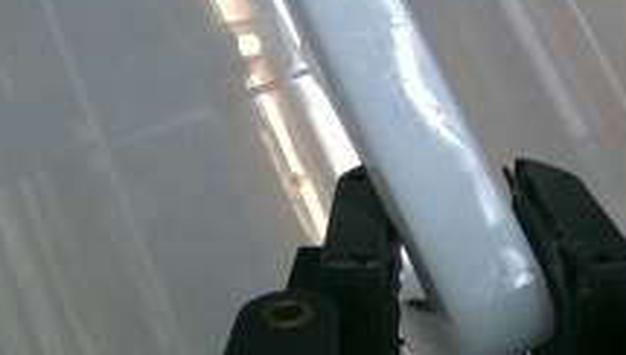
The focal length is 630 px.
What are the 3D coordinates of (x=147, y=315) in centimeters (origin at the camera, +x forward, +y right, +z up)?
(28.3, -7.0, -5.9)

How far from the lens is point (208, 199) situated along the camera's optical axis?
0.297m

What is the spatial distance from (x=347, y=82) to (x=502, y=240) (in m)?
0.032

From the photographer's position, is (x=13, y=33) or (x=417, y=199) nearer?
(x=417, y=199)

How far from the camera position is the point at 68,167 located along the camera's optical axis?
11.64 inches

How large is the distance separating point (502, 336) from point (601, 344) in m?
0.014

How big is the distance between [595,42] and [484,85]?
0.074 meters

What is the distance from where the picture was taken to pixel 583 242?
7.8 cm

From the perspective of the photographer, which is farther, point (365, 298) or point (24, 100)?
point (24, 100)

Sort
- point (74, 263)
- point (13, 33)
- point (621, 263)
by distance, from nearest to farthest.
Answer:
1. point (621, 263)
2. point (74, 263)
3. point (13, 33)

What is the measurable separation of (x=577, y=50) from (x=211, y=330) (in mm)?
238

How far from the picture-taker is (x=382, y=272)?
7.9 cm

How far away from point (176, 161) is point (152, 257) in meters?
0.045

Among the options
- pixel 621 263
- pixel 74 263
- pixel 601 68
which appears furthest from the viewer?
pixel 601 68

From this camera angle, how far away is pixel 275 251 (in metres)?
0.293

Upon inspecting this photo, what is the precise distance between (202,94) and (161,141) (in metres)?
0.029

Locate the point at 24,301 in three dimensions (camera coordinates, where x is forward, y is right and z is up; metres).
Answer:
(0.281, -0.118, -0.052)

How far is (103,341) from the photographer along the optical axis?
0.914ft

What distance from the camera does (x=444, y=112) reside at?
0.300 feet

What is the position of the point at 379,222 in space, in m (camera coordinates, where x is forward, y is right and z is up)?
(0.089, 0.010, -0.006)

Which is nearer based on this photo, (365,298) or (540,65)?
(365,298)

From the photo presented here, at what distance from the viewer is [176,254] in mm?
290

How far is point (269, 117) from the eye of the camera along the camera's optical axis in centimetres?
30.8
